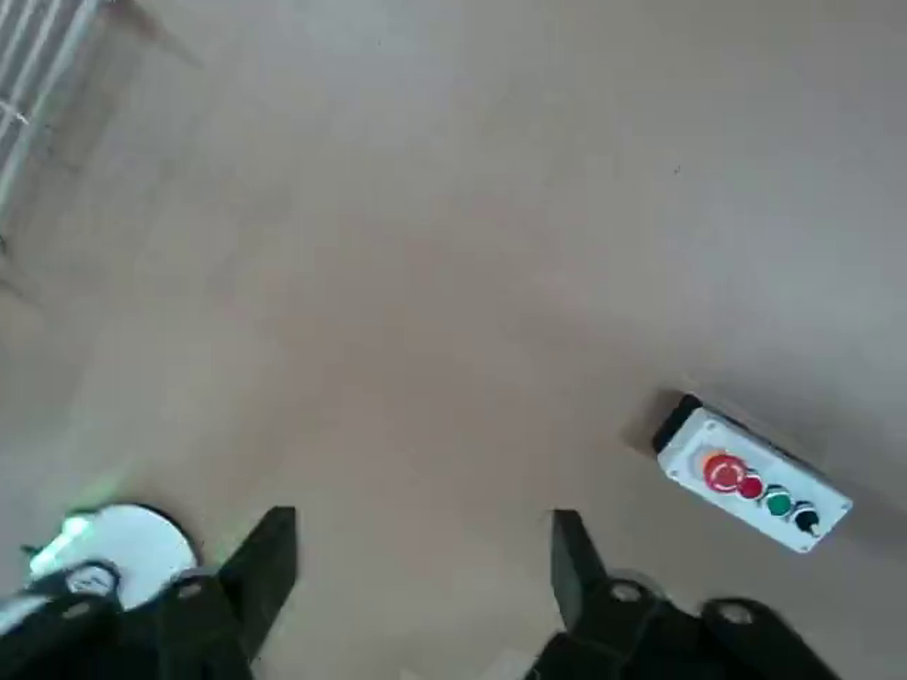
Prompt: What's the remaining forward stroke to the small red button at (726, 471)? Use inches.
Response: 13.5 inches ahead.

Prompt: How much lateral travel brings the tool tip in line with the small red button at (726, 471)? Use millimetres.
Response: It's 252 millimetres right.

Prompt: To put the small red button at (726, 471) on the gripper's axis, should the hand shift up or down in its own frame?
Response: Move the gripper down.

